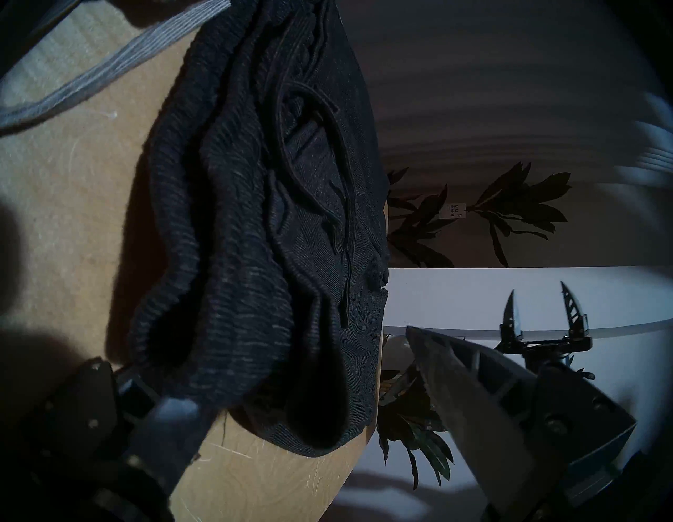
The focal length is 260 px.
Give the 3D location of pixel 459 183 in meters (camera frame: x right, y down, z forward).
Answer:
(0.721, -0.425, 1.375)

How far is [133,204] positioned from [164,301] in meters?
0.035

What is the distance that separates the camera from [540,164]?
113.3 cm

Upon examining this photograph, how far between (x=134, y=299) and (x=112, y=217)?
0.086 ft

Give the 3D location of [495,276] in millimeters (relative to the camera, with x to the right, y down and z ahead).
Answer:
(543, 56, 801)

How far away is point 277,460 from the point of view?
15.3 cm

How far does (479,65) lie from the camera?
751 millimetres

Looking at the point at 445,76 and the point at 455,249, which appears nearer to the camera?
the point at 445,76

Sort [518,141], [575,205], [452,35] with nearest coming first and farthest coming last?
[452,35] < [518,141] < [575,205]

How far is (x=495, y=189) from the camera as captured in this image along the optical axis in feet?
3.678

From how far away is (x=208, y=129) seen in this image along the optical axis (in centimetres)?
8.1

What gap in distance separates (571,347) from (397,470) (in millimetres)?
1288

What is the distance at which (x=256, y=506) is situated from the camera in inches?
4.98

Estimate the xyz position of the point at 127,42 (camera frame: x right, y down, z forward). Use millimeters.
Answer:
(-66, -71, 61)

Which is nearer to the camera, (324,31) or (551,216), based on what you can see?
(324,31)

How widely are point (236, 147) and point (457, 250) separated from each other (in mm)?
1360

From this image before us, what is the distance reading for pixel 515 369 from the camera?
0.215ft

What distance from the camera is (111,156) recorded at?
0.065 metres

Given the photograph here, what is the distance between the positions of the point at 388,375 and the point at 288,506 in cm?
99.7

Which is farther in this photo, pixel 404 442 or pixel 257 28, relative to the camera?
pixel 404 442

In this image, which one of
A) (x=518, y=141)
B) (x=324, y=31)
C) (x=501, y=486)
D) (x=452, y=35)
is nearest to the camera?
(x=501, y=486)

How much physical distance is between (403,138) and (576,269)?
0.862 metres

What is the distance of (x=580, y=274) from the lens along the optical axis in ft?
2.327
